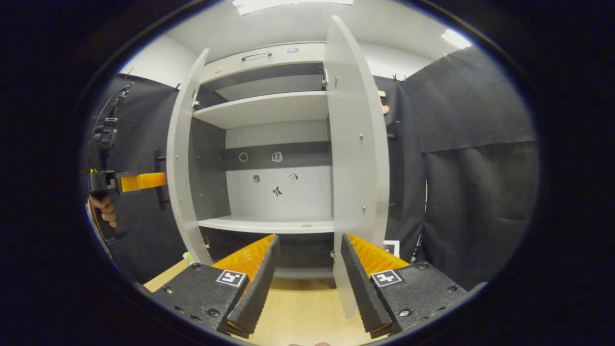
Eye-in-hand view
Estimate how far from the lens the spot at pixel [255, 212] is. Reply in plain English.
Somewhere near 26.3 in.

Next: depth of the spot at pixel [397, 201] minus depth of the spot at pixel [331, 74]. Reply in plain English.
About 22.1 in.

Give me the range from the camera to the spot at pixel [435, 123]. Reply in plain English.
It's about 24.9 in away.

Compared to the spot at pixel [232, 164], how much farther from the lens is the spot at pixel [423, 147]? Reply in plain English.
Close to 5.0 in.

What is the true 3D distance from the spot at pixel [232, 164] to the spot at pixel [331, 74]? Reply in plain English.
Somewhere around 22.9 in.

